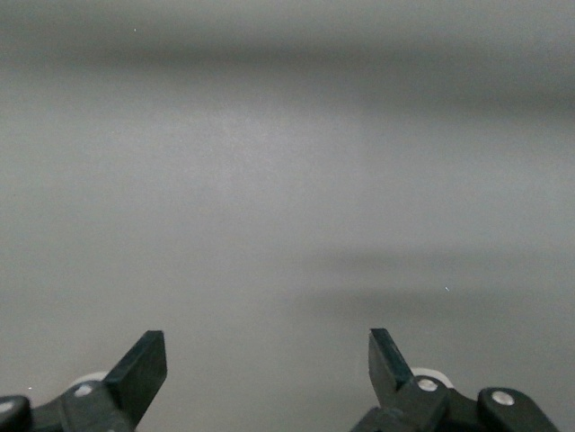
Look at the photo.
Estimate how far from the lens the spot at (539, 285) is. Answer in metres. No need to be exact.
0.54

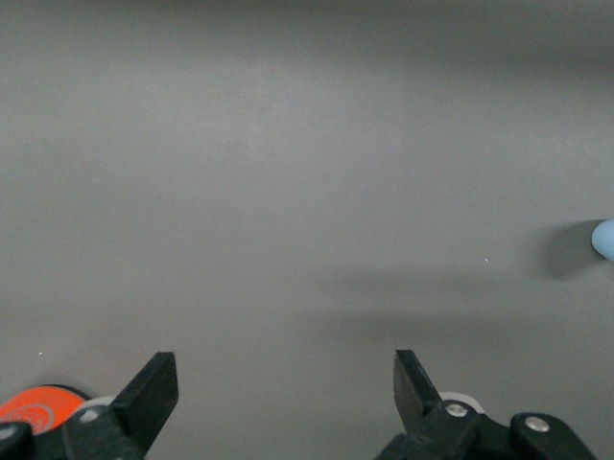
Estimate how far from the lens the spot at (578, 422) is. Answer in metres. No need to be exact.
0.58

